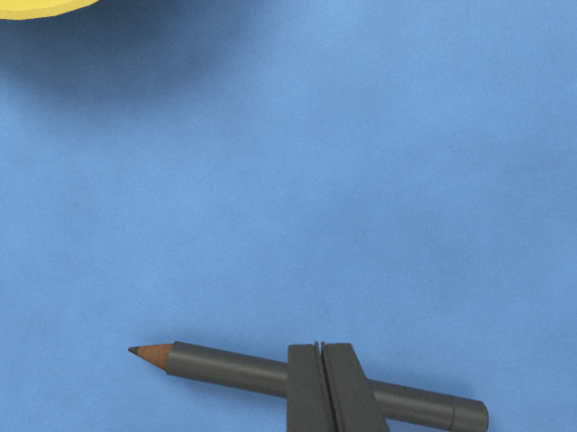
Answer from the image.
Can you tell me how I should move the hand, sideways, vertically and forward or back, to get to the marker?
A: left by 1.2 cm, up by 4.0 cm and forward by 5.3 cm B: left by 1.2 cm, down by 4.0 cm and forward by 5.3 cm
Answer:
B
Which way should the end effector shift to line up with point (400, 396), left or right?
A: right B: left
Answer:
A
Given the gripper's current pointing direction, how far ahead of the fingertips is point (217, 48)?
A: 4.0 cm B: 17.9 cm C: 8.5 cm D: 1.9 cm
Answer:
C
In gripper-forward terms, how far away is point (44, 37) from the tips?
A: 4.1 cm B: 19.8 cm C: 9.1 cm
Answer:
C
am i left of point (44, 37)
A: Yes B: No
Answer:
B
